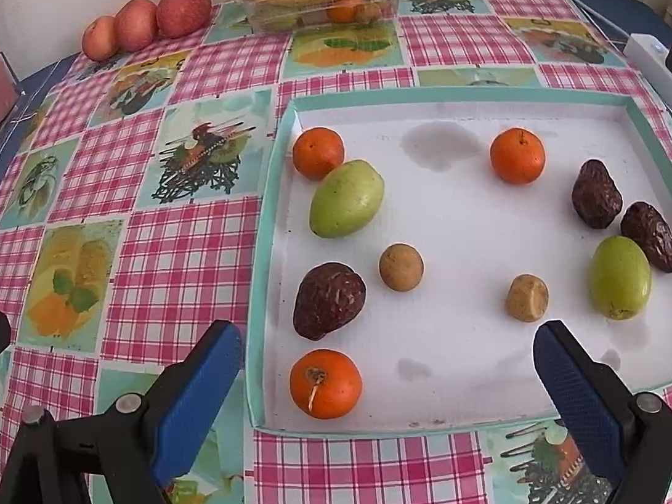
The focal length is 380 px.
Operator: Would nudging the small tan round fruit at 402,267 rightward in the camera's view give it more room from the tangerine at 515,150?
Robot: no
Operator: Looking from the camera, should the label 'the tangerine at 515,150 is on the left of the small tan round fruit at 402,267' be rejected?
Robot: yes
